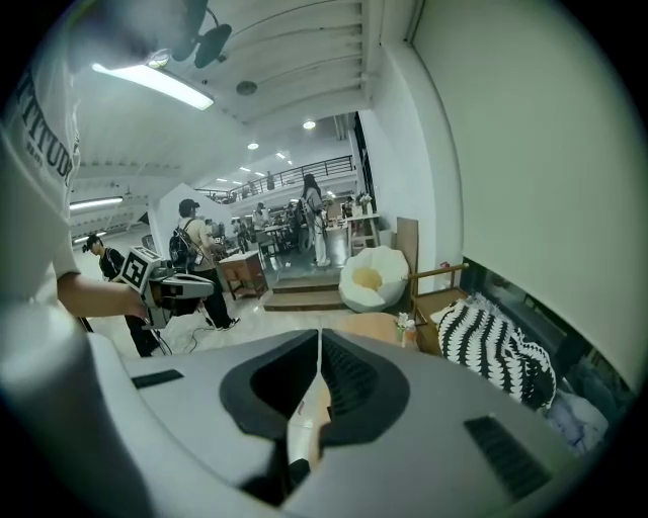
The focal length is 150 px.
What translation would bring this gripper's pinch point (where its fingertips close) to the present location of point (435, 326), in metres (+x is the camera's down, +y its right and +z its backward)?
(0.245, 0.487, -0.421)

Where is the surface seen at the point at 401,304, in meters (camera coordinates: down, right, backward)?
(0.568, 0.933, -1.647)

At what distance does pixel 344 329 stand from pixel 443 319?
23.86 inches

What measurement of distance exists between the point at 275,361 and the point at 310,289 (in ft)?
7.271

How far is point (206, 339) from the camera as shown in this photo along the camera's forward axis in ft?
5.129

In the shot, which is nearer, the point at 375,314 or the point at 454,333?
the point at 454,333

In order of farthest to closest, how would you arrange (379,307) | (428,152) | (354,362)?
(379,307)
(428,152)
(354,362)

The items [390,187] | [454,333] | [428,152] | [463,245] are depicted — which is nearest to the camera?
[454,333]

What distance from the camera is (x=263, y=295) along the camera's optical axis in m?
2.546

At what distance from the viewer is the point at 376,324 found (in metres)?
0.925

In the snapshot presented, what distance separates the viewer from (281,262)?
345.2 cm

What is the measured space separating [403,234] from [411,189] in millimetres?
553

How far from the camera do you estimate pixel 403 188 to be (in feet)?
4.679

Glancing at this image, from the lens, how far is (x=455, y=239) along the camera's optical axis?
0.901m

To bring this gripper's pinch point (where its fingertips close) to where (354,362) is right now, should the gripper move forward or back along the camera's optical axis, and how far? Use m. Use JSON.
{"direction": "back", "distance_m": 0.035}

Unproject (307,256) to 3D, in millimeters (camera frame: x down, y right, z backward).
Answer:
(12, -347, -3521)

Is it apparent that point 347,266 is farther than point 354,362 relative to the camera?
Yes

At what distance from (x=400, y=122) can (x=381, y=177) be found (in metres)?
1.272

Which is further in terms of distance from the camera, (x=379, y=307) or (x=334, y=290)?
(x=334, y=290)

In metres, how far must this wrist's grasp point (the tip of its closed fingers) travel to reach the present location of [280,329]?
1.843

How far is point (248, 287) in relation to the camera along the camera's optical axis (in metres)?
2.634

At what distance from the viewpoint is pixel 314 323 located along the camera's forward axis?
5.587ft

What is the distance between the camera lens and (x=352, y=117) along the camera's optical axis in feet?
14.387

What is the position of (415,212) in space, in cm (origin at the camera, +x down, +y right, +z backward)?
(-39.4, 85.2, -124.8)

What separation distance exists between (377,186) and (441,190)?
2.098 metres

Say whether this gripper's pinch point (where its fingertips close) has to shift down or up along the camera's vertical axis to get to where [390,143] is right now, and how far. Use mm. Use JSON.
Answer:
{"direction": "up", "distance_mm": 1343}

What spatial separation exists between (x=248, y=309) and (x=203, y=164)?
2.920 m
